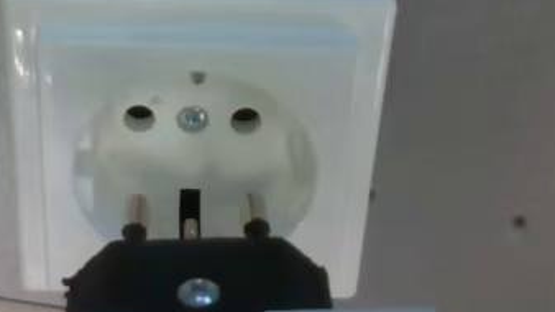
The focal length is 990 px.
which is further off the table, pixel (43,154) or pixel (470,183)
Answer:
pixel (43,154)
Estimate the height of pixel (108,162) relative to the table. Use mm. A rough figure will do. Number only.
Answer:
38
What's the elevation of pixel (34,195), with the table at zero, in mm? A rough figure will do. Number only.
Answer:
47
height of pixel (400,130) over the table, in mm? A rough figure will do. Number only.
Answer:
0
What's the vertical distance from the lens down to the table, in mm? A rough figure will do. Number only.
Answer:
182
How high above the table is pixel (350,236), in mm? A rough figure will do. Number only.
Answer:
46
